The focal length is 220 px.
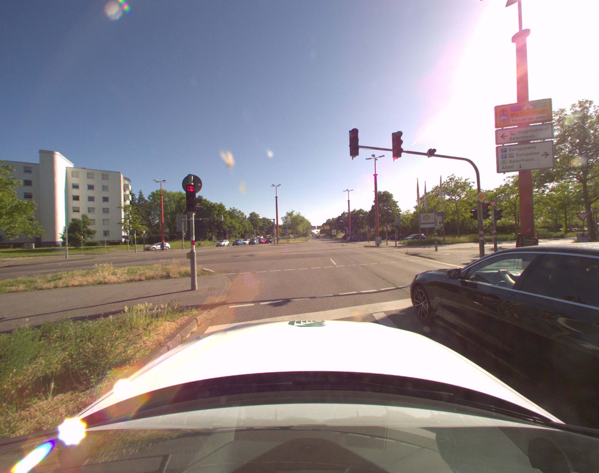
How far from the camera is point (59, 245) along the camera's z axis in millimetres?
48380

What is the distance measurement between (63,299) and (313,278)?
734 cm

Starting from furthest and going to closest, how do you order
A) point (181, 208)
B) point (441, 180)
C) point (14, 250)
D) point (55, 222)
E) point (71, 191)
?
point (181, 208), point (71, 191), point (55, 222), point (14, 250), point (441, 180)

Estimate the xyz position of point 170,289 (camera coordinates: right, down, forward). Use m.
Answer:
(-4.12, 1.67, 6.94)

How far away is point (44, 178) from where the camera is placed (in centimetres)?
4729

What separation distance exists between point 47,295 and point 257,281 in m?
6.32

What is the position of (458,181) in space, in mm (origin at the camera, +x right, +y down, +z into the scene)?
(24558, -8409, 35621)

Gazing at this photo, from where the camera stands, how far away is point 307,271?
9971 mm

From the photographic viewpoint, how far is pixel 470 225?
2872 inches

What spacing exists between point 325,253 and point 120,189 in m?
62.5

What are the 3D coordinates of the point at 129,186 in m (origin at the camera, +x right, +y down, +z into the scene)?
(-48.29, -13.23, 61.95)

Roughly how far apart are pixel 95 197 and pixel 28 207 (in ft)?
69.4

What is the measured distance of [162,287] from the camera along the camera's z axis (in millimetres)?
7459

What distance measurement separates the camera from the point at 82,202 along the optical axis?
5336 centimetres

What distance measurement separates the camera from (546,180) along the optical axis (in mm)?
26108

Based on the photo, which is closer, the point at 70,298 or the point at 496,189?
the point at 70,298

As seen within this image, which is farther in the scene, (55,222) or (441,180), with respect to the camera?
(55,222)

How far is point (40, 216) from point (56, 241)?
7919 millimetres

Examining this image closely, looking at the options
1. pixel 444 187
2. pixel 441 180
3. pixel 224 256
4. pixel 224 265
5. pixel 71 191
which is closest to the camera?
pixel 224 265

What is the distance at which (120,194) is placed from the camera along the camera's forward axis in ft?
187

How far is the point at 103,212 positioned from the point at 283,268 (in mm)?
69280

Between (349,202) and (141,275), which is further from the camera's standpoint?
(349,202)

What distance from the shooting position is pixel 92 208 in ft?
178
